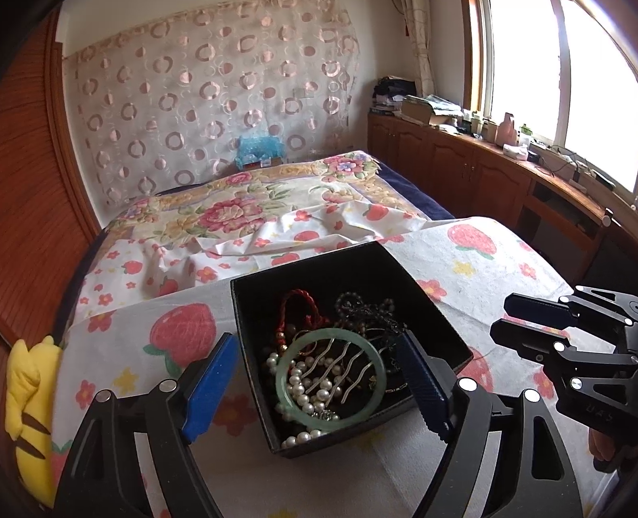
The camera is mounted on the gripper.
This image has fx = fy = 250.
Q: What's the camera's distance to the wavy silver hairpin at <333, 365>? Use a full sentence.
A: Along the camera's viewing axis, the wavy silver hairpin at <333, 365> is 160 mm out.
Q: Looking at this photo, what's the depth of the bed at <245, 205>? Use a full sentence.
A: From the viewpoint of this photo, the bed at <245, 205> is 1001 mm away.
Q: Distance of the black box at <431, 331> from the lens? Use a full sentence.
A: Seen from the camera, the black box at <431, 331> lies at a depth of 158 mm.
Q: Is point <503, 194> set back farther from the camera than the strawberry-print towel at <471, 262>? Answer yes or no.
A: Yes
